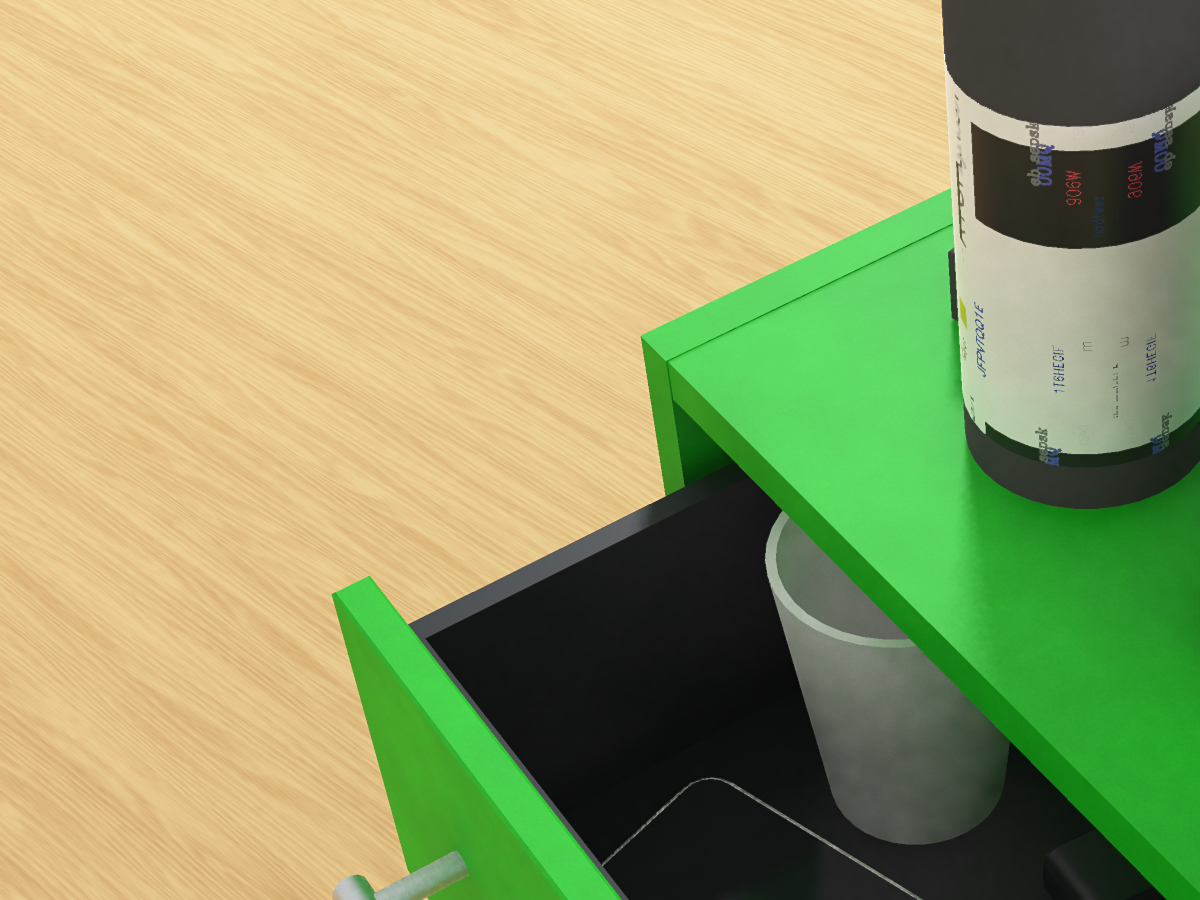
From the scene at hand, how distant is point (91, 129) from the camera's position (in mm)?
1442

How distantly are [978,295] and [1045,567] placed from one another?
73mm

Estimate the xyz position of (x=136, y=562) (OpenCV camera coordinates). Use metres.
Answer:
(-0.200, 0.049, 1.191)

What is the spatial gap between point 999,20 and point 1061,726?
0.171 m

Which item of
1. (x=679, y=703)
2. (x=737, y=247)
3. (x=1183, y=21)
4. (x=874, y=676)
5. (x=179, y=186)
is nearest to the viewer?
(x=1183, y=21)

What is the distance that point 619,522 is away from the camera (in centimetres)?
80.0

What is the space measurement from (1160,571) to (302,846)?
45.7 centimetres

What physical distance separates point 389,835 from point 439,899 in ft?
0.806

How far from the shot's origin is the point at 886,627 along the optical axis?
83.6 cm

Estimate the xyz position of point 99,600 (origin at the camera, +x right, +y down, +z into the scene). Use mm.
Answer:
(-214, 64, 1176)

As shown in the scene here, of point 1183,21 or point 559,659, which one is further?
point 559,659

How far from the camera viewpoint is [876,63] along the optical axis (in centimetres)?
139.5

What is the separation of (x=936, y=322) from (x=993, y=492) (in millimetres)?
73

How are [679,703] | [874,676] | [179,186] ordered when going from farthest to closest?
[179,186]
[679,703]
[874,676]

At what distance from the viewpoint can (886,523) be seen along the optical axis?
729 mm

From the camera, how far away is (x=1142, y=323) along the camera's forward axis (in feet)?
2.238

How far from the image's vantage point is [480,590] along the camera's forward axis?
2.580ft

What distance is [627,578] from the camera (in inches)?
31.67

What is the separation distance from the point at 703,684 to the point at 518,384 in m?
0.416

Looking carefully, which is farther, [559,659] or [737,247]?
[737,247]

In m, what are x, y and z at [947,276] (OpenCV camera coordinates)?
(0.101, -0.050, 0.801)

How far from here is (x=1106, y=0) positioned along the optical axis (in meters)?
0.623

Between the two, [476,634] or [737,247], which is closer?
[476,634]
